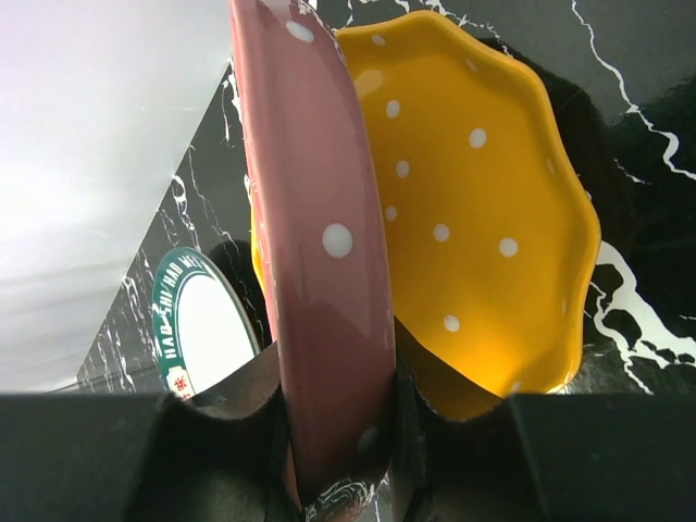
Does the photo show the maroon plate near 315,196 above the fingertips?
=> Yes.
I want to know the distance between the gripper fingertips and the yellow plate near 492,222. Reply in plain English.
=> Straight-line range from the fingertips to the yellow plate near 492,222: 70 millimeters.
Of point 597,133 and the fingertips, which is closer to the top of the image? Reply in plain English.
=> Point 597,133 is nearer the top of the image than the fingertips.
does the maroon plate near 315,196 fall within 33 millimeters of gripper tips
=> No
